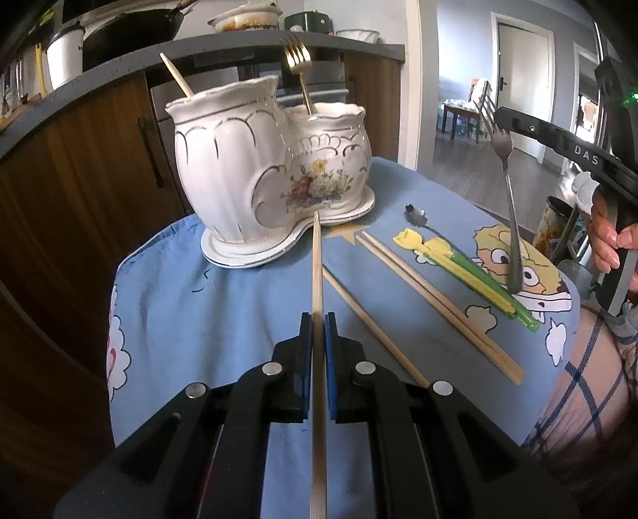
(1) How do the spot at column 412, row 255 and the spot at column 137, row 419 compare, which is closer to the camera? Return JSON.
Solution: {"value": "spot at column 137, row 419"}
(2) Would you say the spot at column 205, row 350 lies more than 4 inches from where the camera is? Return JSON.
Solution: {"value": true}
(3) How far does the spot at column 288, row 274 lie from the point of view of this shot? (Unit: inches) Return JSON.
Solution: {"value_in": 8.1}
(4) How far are the spot at column 137, row 419 and the spot at column 423, row 315 from each other? (Unit: inches) Return JSON.
Solution: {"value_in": 8.7}
(5) Which lies at the greater depth: the spot at column 373, row 72 or the spot at column 423, row 315? Return JSON.
Solution: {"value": "spot at column 373, row 72"}
(6) Estimate the distance between the camera and the spot at column 393, row 153. (Unit: inches) Return JSON.
Solution: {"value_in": 42.5}
